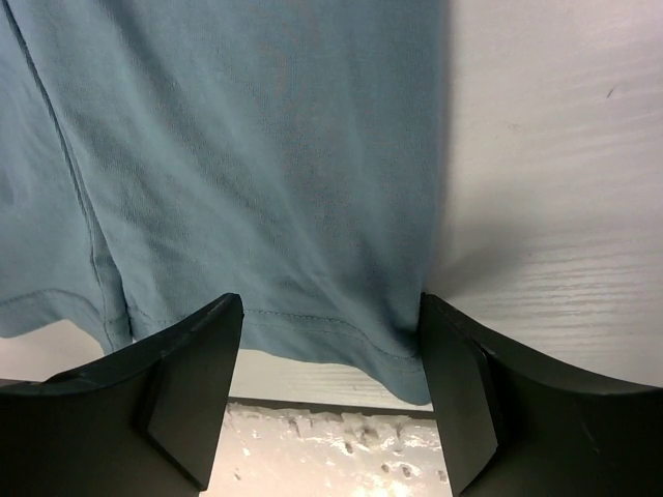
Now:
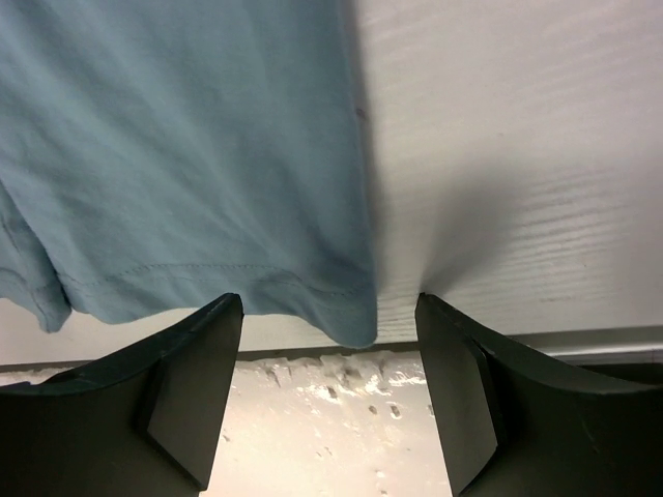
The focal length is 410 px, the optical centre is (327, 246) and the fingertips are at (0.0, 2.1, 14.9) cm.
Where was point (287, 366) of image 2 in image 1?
[309, 418]
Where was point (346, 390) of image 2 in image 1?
[362, 447]
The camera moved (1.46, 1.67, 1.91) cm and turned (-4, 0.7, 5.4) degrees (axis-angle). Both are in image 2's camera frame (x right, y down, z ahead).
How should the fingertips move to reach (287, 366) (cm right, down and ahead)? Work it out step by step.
In image 1: (309, 418)
Lens distortion: small
Without the rotation = (309, 418) rotated by (4, -0.7, -5.4) degrees = (319, 386)
Shift in x = 319 - 287 = 32 px
Pixels from centre = 319 - 327 = -8 px
Depth = (focal length · move right - pixels from centre · move ahead) / shift = (410 · 1.46 - (-8) · 1.91) / 32 = (598.6 - (-15.28)) / 32 = 613.88 / 32 = 19.2 cm
Right of the camera = (x - centre x) · depth / focal length = (287 - 327) · 19.2 / 410 = -1.9 cm
Down from the camera = (y - centre y) · depth / focal length = (366 - 246) · 19.2 / 410 = 5.6 cm
Offset = (right, down, depth) - fingertips = (-1.9, 5.6, 19.2) - (0.0, 2.1, 14.9) = (-1.9, 3.5, 4.3) cm
Would closing now pinch that exact spot? no
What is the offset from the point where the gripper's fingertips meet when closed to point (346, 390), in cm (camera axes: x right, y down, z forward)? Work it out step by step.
In image 1: (362, 447)
Lens distortion: small
Without the rotation = (362, 447) rotated by (4, -0.7, -5.4) degrees = (373, 409)
Shift in x = 373 - 346 = 27 px
Pixels from centre = 373 - 327 = 46 px
Depth = (focal length · move right - pixels from centre · move ahead) / shift = (410 · 1.46 - 46 · 1.91) / 27 = (598.6 - 87.86) / 27 = 510.74 / 27 = 18.9 cm
Right of the camera = (x - centre x) · depth / focal length = (346 - 327) · 18.9 / 410 = 0.9 cm
Down from the camera = (y - centre y) · depth / focal length = (390 - 246) · 18.9 / 410 = 6.6 cm
Offset = (right, down, depth) - fingertips = (0.9, 6.6, 18.9) - (0.0, 2.1, 14.9) = (0.9, 4.5, 4.0) cm
Would closing now pinch that exact spot? no
